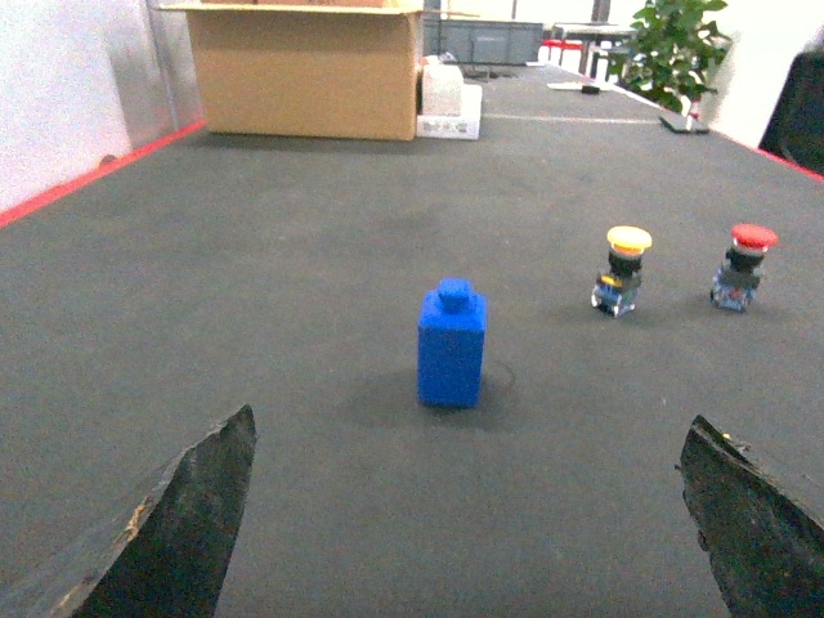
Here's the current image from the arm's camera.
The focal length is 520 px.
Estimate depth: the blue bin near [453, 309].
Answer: 14.3 inches
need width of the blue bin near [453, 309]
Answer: 1.8 inches
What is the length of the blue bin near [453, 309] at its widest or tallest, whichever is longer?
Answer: 3.9 inches
